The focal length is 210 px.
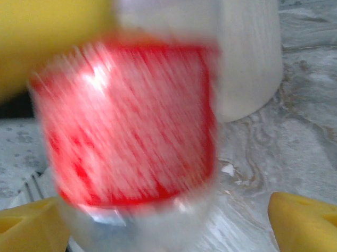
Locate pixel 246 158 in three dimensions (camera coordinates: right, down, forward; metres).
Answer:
(0.127, 0.052, 0.336)

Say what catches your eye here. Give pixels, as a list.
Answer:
- blurred red label (132,121)

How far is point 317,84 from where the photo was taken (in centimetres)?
34.2

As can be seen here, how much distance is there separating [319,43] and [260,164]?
0.267 meters

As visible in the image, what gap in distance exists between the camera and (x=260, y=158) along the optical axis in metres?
0.324

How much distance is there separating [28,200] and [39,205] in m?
0.670

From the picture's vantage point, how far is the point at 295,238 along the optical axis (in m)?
0.075

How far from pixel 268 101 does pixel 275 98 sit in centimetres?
1.3

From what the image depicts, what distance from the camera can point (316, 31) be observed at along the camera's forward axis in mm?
404

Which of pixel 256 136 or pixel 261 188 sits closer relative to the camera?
pixel 261 188

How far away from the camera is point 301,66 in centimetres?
37.7

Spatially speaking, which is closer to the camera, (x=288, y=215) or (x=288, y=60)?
(x=288, y=215)

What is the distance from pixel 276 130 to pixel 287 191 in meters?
0.100

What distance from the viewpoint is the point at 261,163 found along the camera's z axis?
0.319 m

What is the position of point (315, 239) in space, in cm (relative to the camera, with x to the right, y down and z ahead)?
(4.7, 3.6, 6.5)

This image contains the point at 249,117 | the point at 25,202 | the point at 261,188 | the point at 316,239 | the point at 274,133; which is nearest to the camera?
the point at 316,239

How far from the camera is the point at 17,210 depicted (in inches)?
3.01

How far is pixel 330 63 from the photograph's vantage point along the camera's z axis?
1.150 ft
